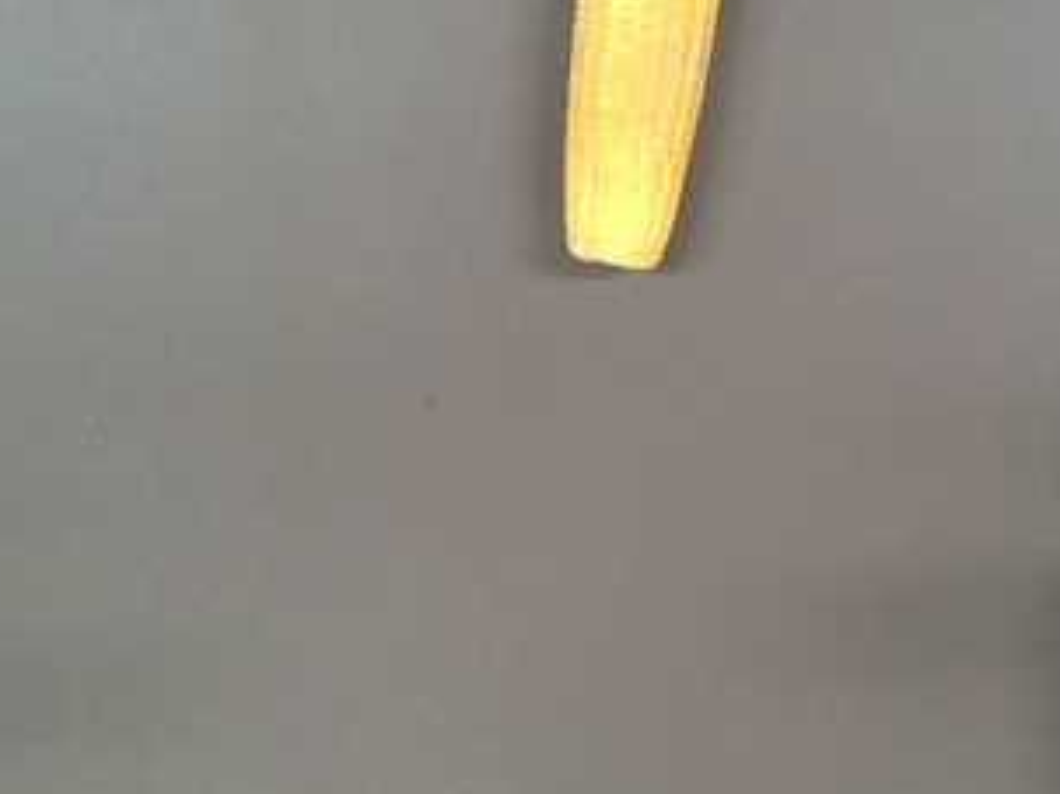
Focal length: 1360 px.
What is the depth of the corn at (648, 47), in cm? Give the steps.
Physical span ≈ 4.8 cm
Edge pixels: (574, 38), (709, 56)
Span in the image = √((709 − 574)² + (56 − 38)²) = 136 px
Depth = focal length × physical span ÷ span in the image = 1360 × 4.8 ÷ 136 = 48.0 cm
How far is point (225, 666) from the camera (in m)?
0.558
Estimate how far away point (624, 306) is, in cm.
53.8
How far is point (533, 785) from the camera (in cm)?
57.7
